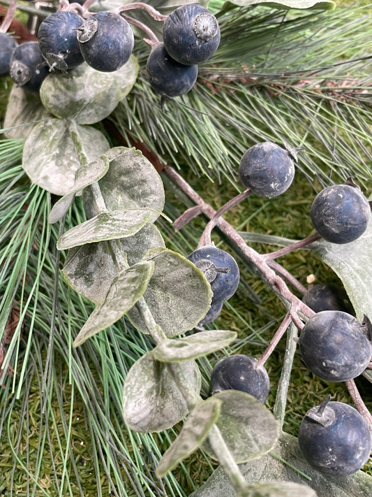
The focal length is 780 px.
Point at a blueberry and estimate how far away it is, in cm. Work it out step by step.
Position in the image: (340, 213)
Opposite edges: (321, 235), (360, 189)
Size in the image = √((360 − 321)² + (235 − 189)²) = 60 px
Real size ≈ 1.6 cm
Distance from the camera = focal length × real size ÷ size in the image = 780 × 1.6 ÷ 60 = 20.8 cm
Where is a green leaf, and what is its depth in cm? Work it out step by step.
Position in the image: (102, 263)
Opposite edges: (68, 282), (159, 232)
Size in the image = √((159 − 68)² + (282 − 232)²) = 104 px
Real size ≈ 2.5 cm
Distance from the camera = focal length × real size ÷ size in the image = 780 × 2.5 ÷ 104 = 18.8 cm
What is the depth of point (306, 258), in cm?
25.5
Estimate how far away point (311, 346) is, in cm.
19.2
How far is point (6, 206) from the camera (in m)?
0.233
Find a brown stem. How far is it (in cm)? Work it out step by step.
Position in the image: (244, 248)
Opposite edges: (166, 166), (308, 317)
Size in the image = √((308 − 166)² + (317 − 166)²) = 207 px
Real size ≈ 5.9 cm
Distance from the camera = focal length × real size ÷ size in the image = 780 × 5.9 ÷ 207 = 22.2 cm
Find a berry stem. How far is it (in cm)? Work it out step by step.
Position in the image: (218, 215)
Opposite edges: (197, 247), (247, 188)
Size in the image = √((247 − 197)² + (247 − 188)²) = 77 px
Real size ≈ 2.2 cm
Distance from the camera = focal length × real size ÷ size in the image = 780 × 2.2 ÷ 77 = 22.3 cm
